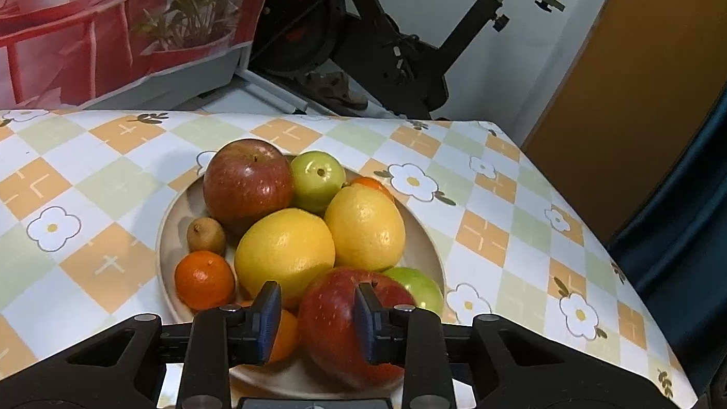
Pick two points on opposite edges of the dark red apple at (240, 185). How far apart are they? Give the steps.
Physical size: about 6.3 cm
Endpoints: (206, 206), (286, 158)
Apparent size = sqrt((286 - 206)^2 + (206 - 158)^2) = 93 px
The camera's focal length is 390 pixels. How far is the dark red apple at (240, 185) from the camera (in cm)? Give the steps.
Distance = focal length * physical size / apparent size = 390 * 6.3 / 93 = 26.4 cm
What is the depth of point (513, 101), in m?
1.236
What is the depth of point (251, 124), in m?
0.387
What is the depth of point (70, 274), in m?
0.216
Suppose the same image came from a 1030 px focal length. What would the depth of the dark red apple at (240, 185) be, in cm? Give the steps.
Distance = focal length * physical size / apparent size = 1030 * 6.3 / 93 = 69.8 cm
